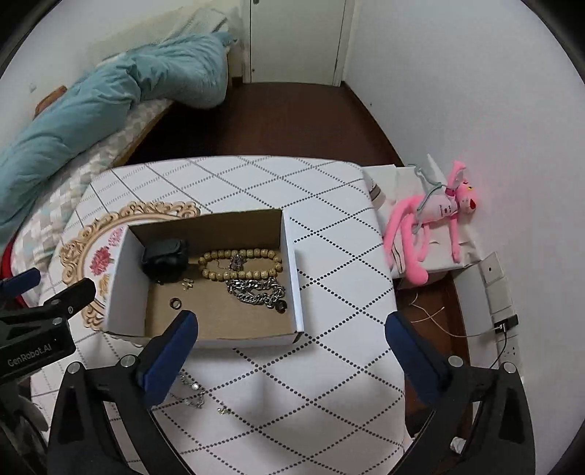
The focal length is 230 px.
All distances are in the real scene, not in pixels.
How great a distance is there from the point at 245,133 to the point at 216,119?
312 mm

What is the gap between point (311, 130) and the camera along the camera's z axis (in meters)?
1.222

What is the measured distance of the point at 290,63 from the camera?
1541mm

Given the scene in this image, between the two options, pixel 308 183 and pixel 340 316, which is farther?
pixel 308 183

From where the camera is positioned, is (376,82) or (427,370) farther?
(376,82)

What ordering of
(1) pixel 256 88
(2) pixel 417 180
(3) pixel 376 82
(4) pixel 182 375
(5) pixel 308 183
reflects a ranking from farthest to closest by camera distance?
(1) pixel 256 88 > (3) pixel 376 82 > (2) pixel 417 180 > (5) pixel 308 183 > (4) pixel 182 375

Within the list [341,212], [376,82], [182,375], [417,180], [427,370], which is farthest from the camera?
[376,82]

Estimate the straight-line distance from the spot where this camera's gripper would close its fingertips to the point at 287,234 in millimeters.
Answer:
89

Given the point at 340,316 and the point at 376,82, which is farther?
the point at 376,82

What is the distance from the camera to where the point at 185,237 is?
0.753 ft

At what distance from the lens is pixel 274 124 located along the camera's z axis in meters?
1.240

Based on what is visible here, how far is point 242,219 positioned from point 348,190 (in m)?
0.190

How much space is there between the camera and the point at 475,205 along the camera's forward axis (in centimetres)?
49.4

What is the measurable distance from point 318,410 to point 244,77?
2.354m

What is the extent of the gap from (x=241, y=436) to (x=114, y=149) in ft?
2.192

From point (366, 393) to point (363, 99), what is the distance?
70.47 inches

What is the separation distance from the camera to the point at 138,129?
0.505 metres

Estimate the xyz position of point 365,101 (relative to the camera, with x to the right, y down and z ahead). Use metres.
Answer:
(0.551, -1.083, 1.340)

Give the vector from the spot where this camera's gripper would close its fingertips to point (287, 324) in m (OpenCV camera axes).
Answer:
(-0.005, 0.044, 0.101)

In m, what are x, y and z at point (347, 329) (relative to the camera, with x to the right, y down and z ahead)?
(0.061, 0.087, 0.230)

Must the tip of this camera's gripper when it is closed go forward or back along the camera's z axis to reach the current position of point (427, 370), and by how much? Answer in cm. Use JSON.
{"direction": "back", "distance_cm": 6.7}

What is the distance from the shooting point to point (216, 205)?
30.9 cm

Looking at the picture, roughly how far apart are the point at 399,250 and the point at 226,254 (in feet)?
1.605

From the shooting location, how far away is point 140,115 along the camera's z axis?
20.31 inches

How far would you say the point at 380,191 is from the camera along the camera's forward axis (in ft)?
1.470

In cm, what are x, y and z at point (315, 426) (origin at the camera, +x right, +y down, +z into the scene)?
(2.4, 17.8, 17.4)

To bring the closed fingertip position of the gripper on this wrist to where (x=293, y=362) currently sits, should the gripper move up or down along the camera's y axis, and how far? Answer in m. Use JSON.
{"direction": "down", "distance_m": 0.079}
